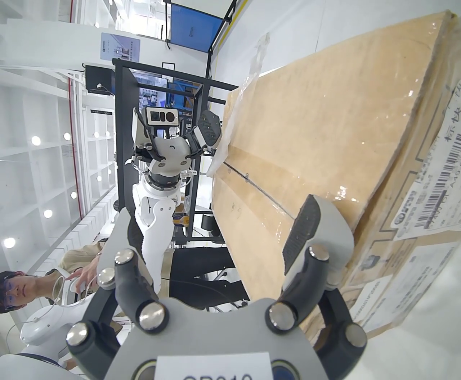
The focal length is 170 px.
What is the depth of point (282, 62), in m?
1.424
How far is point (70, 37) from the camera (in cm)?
247.9
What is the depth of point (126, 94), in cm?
69.5
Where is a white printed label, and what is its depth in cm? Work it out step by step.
Position in the image: (240, 366)
Opposite edges: (156, 366), (271, 366)
Size in pixels = 271 - 156 = 115 px
True size ≈ 3.1 cm
Depth = focal length · true size / size in pixels = 170 · 3.1 / 115 = 4.6 cm
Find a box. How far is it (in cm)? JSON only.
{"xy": [365, 145], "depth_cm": 8.6}
